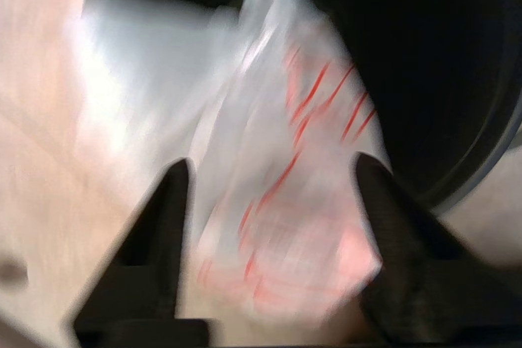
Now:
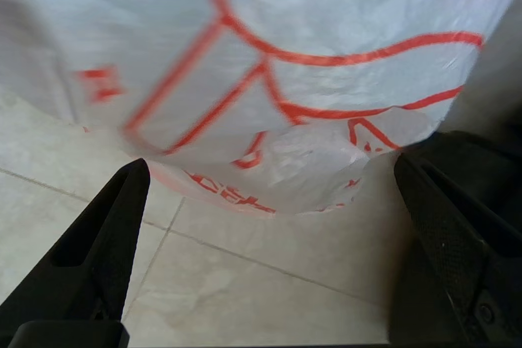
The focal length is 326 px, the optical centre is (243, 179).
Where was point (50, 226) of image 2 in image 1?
[114, 228]
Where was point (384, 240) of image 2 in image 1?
[339, 327]
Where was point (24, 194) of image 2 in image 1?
[107, 202]
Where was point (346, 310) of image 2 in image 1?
out of view
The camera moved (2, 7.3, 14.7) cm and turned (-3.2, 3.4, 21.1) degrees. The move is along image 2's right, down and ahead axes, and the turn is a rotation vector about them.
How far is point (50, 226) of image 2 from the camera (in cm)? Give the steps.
In image 1: (114, 228)
Lens distortion: small
With the camera's turn undone = (114, 228) rotated by (3.2, -3.4, -21.1) degrees = (117, 258)
Parallax in x = 117 - 50 = 67 px
Pixels from centre = 117 - 243 = -126 px
Depth = (focal length * move right - pixels from centre * move ahead) / parallax = (326 * 2 - (-126) * 14.7) / 67 = (652 - (-1852.2)) / 67 = 2504.2 / 67 = 37.4 cm
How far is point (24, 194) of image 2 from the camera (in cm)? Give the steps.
In image 1: (107, 202)
Lens distortion: small
With the camera's turn undone = (107, 202) rotated by (3.2, -3.4, -21.1) degrees = (100, 236)
Parallax in x = 100 - 24 = 76 px
Pixels from centre = 100 - 243 = -143 px
Depth = (focal length * move right - pixels from centre * move ahead) / parallax = (326 * 2 - (-143) * 14.7) / 76 = (652 - (-2102.1)) / 76 = 2754.1 / 76 = 36.2 cm
